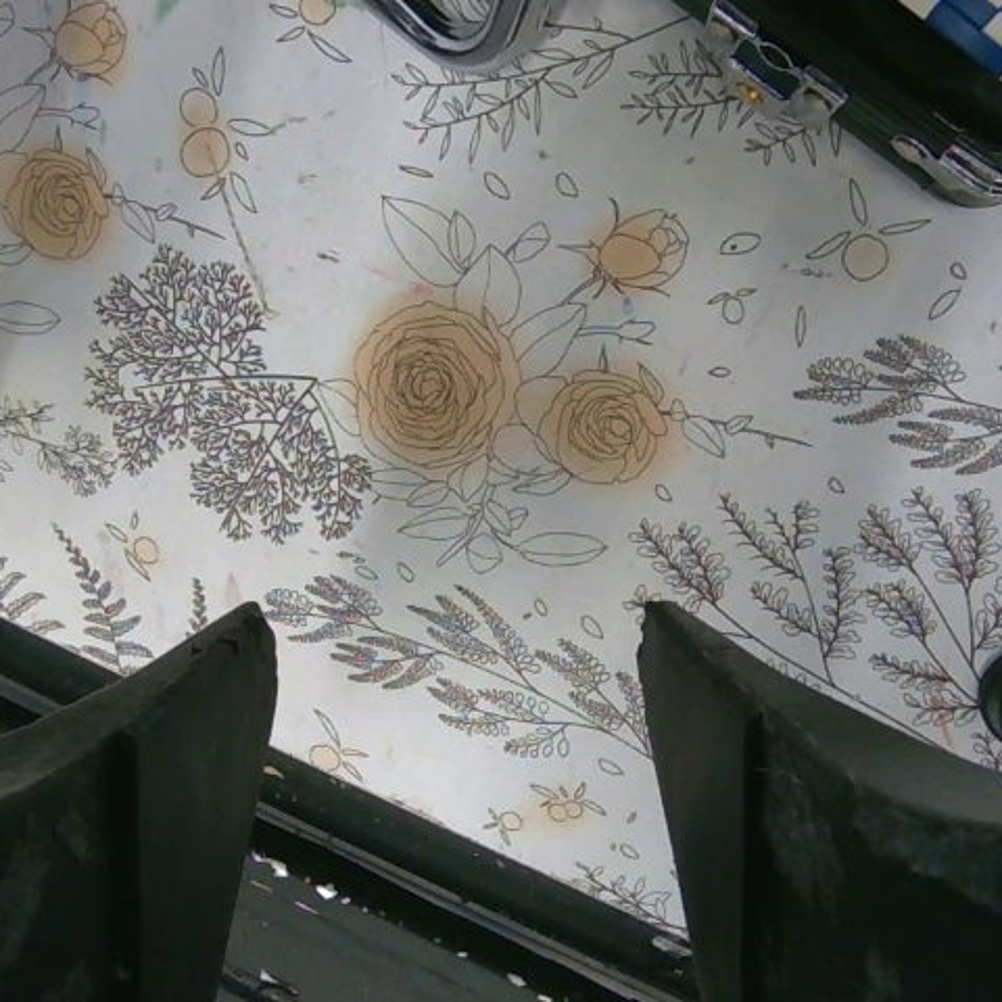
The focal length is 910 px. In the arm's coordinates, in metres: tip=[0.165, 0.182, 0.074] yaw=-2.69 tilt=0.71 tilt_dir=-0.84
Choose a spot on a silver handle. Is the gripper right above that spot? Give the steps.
Silver handle: at (474, 46)
Where the gripper would land: (528, 530)
Error right in the image ≈ -0.011 m
Error up in the image ≈ 0.106 m
Image right, in the arm's axes = (cos(yaw), sin(yaw)) = (cos(-2.69), sin(-2.69)) = (-0.900, -0.436)
Image up, in the arm's axes = (-sin(yaw), cos(yaw)) = (0.436, -0.900)
Move = error right × image right + error up × image up = -0.011 × (-0.900, -0.436) + 0.106 × (0.436, -0.900) = (0.056, -0.091) m
New position = tip + move = (0.165, 0.182) + (0.056, -0.091) = (0.221, 0.091) m
Distance to move = √(0.056² + (-0.091)²) = 0.107 m
Lined up (within 0.02 m)? 0.107 ≥ 0.02, so no
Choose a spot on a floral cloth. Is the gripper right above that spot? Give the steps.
Floral cloth: at (522, 349)
Where the gripper would land: (528, 530)
Error right in the image ≈ -0.001 m
Error up in the image ≈ 0.043 m
Image right, in the arm's axes = (cos(yaw), sin(yaw)) = (cos(-2.69), sin(-2.69)) = (-0.900, -0.436)
Image up, in the arm's axes = (-sin(yaw), cos(yaw)) = (0.436, -0.900)
Move = error right × image right + error up × image up = -0.001 × (-0.900, -0.436) + 0.043 × (0.436, -0.900) = (0.020, -0.038) m
New position = tip + move = (0.165, 0.182) + (0.020, -0.038) = (0.185, 0.144) m
Distance to move = √(0.020² + (-0.038)²) = 0.043 m
Lined up (within 0.02 m)? 0.043 ≥ 0.02, so no
